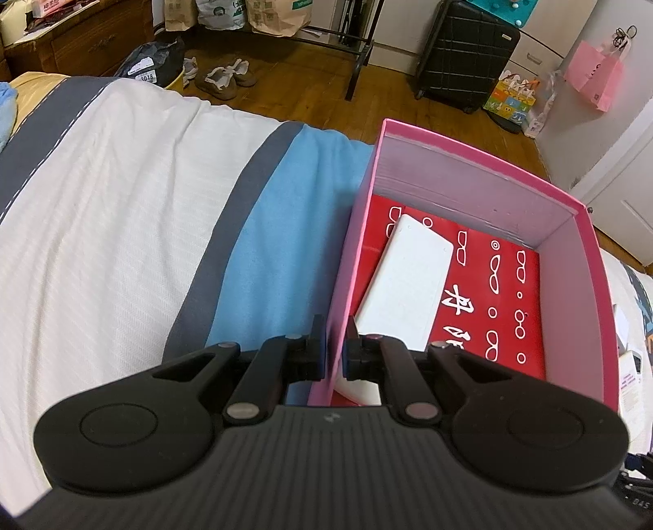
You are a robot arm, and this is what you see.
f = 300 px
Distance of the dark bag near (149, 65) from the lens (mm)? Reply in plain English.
I'd estimate 574 mm.
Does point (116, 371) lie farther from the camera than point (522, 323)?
No.
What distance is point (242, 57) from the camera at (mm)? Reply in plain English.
Depth: 1171 mm.
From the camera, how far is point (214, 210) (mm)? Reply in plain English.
It's 263 mm away.
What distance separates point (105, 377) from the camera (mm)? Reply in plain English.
About 173 mm.
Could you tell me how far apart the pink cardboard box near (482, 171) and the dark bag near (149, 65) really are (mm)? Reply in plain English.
roughly 802 mm
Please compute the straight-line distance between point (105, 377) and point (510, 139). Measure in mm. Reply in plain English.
~1711 mm
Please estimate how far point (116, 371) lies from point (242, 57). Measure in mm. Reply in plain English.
Best guess: 1425 mm.
